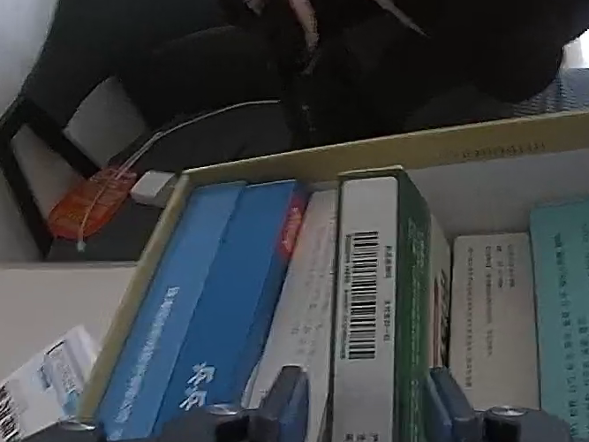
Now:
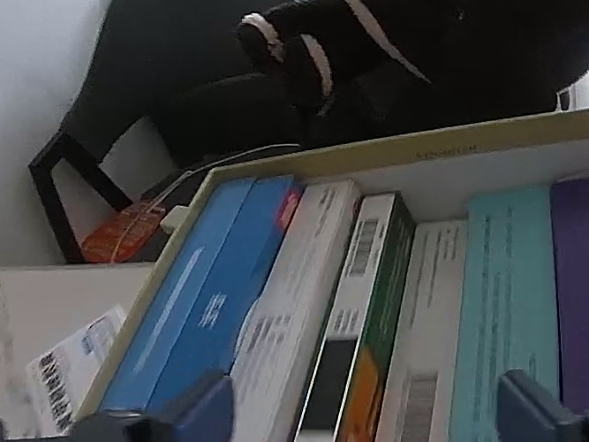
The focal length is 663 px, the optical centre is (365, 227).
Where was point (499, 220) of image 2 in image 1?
[572, 242]
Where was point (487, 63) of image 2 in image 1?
[490, 15]
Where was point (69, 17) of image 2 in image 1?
out of view
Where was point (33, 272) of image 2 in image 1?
out of view
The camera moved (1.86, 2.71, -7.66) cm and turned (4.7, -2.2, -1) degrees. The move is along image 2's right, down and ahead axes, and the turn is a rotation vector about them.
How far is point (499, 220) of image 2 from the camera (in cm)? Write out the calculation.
Match in image 1: (572, 242)
Lens distortion: too large to triangulate
Depth ≈ 28.8 cm
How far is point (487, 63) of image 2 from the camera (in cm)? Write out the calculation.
Match in image 1: (490, 15)
Lens distortion: too large to triangulate
Depth ≈ 79.4 cm
